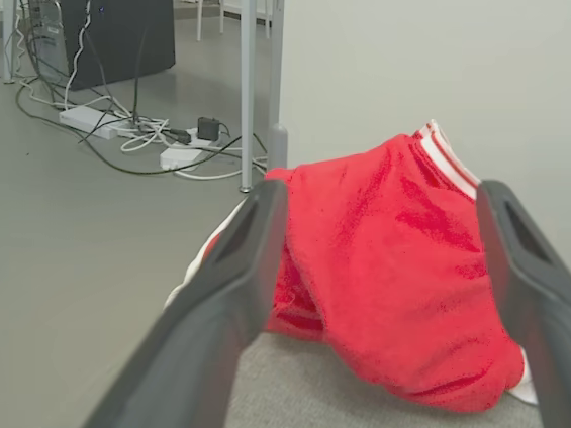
What's the depth of pixel [284, 415] in this frame in millimeters? Roughly is fine.
287

What's the depth of pixel [5, 82] in this frame in millimeters? Roughly is fine.
1784

What's the depth of pixel [388, 12] in this frame in millimeters? Roughly is fine.
776

What's the depth of pixel [277, 24] in this frame in millimeters? Roughly is fine.
905

